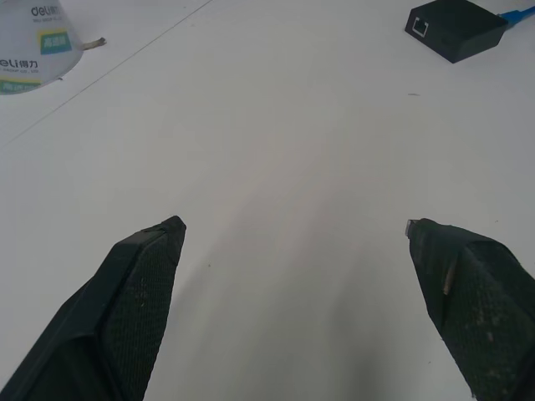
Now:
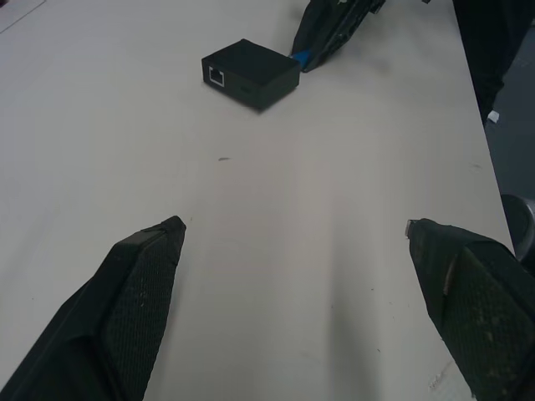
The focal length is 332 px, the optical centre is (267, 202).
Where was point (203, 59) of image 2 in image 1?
[413, 9]
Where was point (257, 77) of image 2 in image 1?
[462, 30]
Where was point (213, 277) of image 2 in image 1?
[396, 175]
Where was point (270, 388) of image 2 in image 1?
hidden
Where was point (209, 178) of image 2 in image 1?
[401, 106]
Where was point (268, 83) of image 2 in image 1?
[472, 37]
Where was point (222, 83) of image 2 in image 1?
[423, 34]
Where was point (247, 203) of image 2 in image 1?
[432, 131]
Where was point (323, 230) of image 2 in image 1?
[499, 167]
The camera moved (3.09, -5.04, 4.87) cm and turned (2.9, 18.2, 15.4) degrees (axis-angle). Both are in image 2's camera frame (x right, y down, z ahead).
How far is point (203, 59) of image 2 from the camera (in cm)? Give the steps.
Match in image 1: (413, 9)
Lens distortion: small
Without the rotation = (413, 9) rotated by (-2.9, -18.2, -15.4) degrees = (250, 26)
Shift in x = 250 - 203 = 47 px
Pixels from centre = 250 - 267 = -17 px
Depth = (focal length · move right - pixels from centre · move ahead) / shift = (332 · 3.09 - (-17) · 4.87) / 47 = (1025.88 - (-82.79)) / 47 = 1108.67 / 47 = 23.6 cm
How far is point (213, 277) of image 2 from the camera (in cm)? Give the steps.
Match in image 1: (396, 175)
Lens distortion: small
Without the rotation = (396, 175) rotated by (-2.9, -18.2, -15.4) degrees = (277, 176)
Shift in y = 176 - 277 = -101 px
Pixels from centre = 176 - 202 = -26 px
Depth = (focal length · move down - pixels from centre · move ahead) / shift = (332 · (-5.04) - (-26) · 4.87) / (-101) = (-1673.28 - (-126.62)) / (-101) = -1546.66 / (-101) = 15.3 cm
